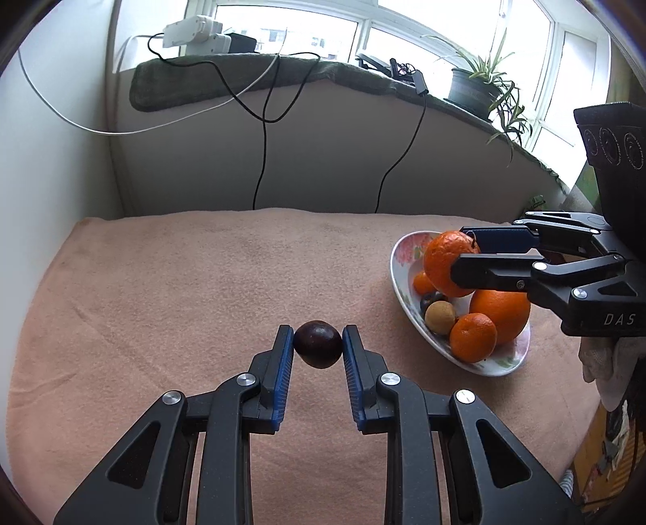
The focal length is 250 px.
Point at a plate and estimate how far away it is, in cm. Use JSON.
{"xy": [404, 259], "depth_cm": 23.3}
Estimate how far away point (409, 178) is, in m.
0.467
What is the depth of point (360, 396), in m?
0.074
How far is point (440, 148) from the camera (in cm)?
43.1
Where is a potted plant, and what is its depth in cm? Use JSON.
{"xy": [475, 89], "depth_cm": 38.9}
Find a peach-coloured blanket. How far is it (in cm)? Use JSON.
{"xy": [182, 283], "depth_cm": 19.2}
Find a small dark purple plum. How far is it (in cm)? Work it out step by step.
Position in the image: (318, 344)
Edge pixels: (301, 358), (336, 329)
Size in pixels = √((336 − 301)² + (358 − 329)²) = 45 px
Physical size ≈ 2.1 cm
Distance from the camera = focal length × physical size / size in pixels = 250 × 2.1 / 45 = 11.7 cm
